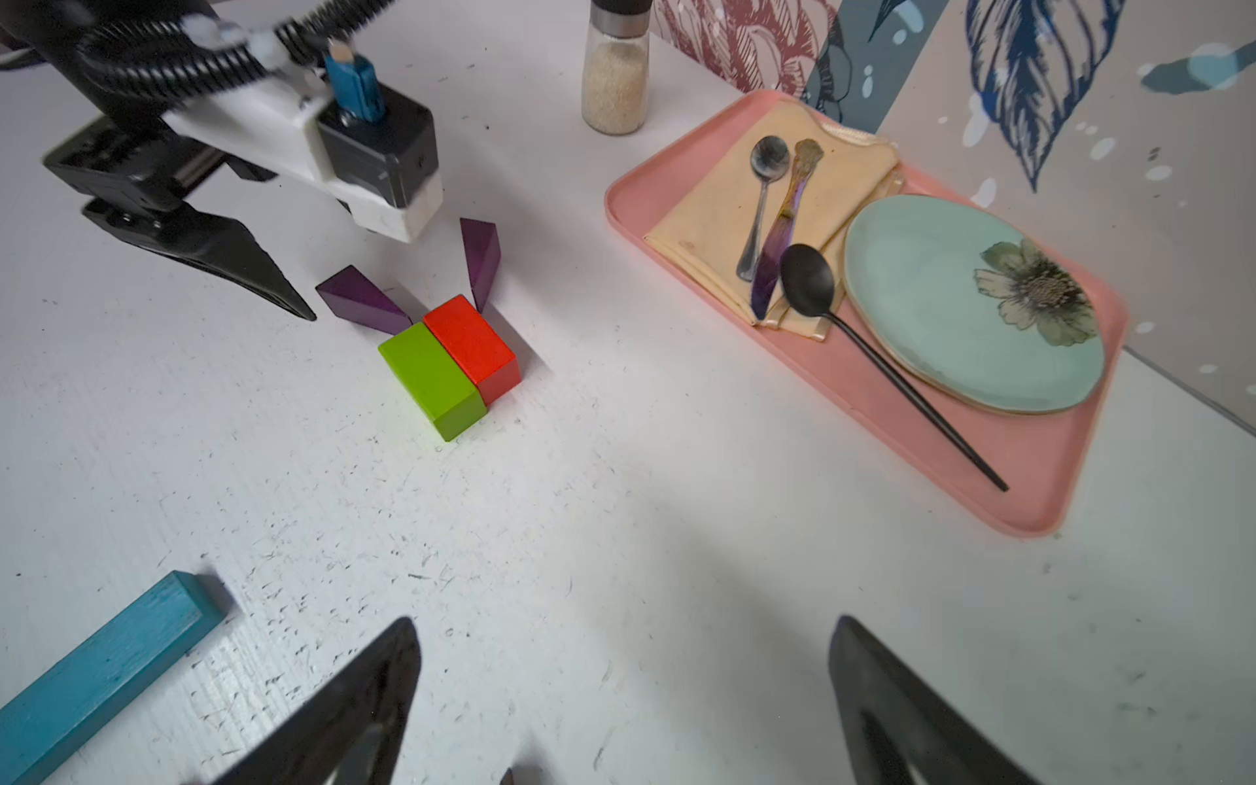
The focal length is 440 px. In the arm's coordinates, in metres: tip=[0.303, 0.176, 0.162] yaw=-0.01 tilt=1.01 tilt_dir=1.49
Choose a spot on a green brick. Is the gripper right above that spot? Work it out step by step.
Green brick: at (447, 396)
Spot straight below the gripper: (589, 659)
Error right in the picture ≈ -0.089 m
Error up in the picture ≈ 0.119 m
Picture right, in the arm's axes = (cos(yaw), sin(yaw)) = (cos(-0.01), sin(-0.01)) = (1.000, -0.010)
Picture up, in the arm's axes = (-sin(yaw), cos(yaw)) = (0.010, 1.000)
Move = error right × picture right + error up × picture up = -0.089 × (1.000, -0.010) + 0.119 × (0.010, 1.000) = (-0.088, 0.120) m
Goal = tip + move = (0.303, 0.176) + (-0.088, 0.120) = (0.215, 0.296) m
Distance to move = √((-0.088)² + 0.120²) = 0.149 m
Lined up (within 0.02 m)? 0.149 ≥ 0.02, so no
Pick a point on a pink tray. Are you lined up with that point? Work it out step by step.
Pink tray: at (1031, 448)
Spot straight below the gripper: (589, 659)
Error right in the picture ≈ 0.296 m
Error up in the picture ≈ 0.122 m
Picture right, in the arm's axes = (cos(yaw), sin(yaw)) = (cos(-0.01), sin(-0.01)) = (1.000, -0.010)
Picture up, in the arm's axes = (-sin(yaw), cos(yaw)) = (0.010, 1.000)
Move = error right × picture right + error up × picture up = 0.296 × (1.000, -0.010) + 0.122 × (0.010, 1.000) = (0.297, 0.119) m
Goal = tip + move = (0.303, 0.176) + (0.297, 0.119) = (0.600, 0.295) m
Distance to move = √(0.297² + 0.119²) = 0.320 m
Lined up (within 0.02 m)? 0.320 ≥ 0.02, so no
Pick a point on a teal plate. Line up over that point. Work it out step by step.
Teal plate: at (965, 301)
Spot straight below the gripper: (589, 659)
Error right in the picture ≈ 0.287 m
Error up in the picture ≈ 0.236 m
Picture right, in the arm's axes = (cos(yaw), sin(yaw)) = (cos(-0.01), sin(-0.01)) = (1.000, -0.010)
Picture up, in the arm's axes = (-sin(yaw), cos(yaw)) = (0.010, 1.000)
Move = error right × picture right + error up × picture up = 0.287 × (1.000, -0.010) + 0.236 × (0.010, 1.000) = (0.289, 0.233) m
Goal = tip + move = (0.303, 0.176) + (0.289, 0.233) = (0.592, 0.409) m
Distance to move = √(0.289² + 0.233²) = 0.371 m
Lined up to begin with (within 0.02 m)? 0.371 ≥ 0.02, so no
